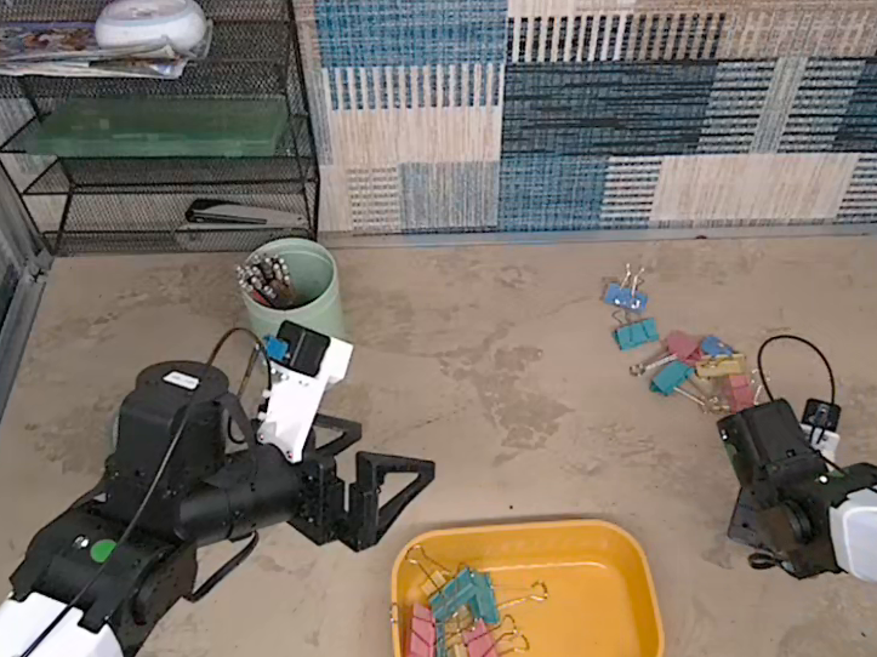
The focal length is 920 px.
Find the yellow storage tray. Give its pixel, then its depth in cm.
(597, 630), 89.1 cm
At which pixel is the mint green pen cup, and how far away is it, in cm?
(314, 304), 96.3 cm
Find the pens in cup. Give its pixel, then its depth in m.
(266, 278), 0.954 m
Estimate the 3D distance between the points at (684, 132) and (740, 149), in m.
0.09
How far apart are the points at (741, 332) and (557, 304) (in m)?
0.23
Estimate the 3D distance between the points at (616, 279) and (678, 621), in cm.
44.7
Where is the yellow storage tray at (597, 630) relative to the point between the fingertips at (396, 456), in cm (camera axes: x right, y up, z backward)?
18.7, -19.3, -16.7
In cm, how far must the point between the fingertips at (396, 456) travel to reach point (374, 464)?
10.1
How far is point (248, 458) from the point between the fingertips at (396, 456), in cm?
13.3
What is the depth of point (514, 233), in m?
1.27
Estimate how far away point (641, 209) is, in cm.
125.1
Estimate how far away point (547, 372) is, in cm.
109.7
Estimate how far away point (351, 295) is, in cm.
119.1
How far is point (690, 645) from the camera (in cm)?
88.9
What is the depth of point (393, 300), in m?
1.17
